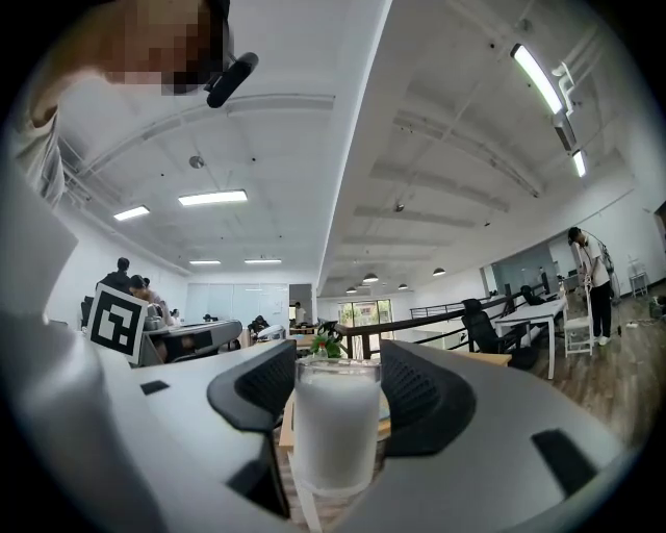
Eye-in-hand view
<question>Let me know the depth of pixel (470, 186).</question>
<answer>289.8 centimetres</answer>
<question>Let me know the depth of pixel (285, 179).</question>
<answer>284.6 centimetres</answer>
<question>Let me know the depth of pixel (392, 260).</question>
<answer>683.3 centimetres</answer>
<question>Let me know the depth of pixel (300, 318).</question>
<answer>601.0 centimetres</answer>
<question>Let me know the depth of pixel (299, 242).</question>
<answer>543.7 centimetres</answer>
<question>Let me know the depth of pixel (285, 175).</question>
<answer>274.7 centimetres</answer>
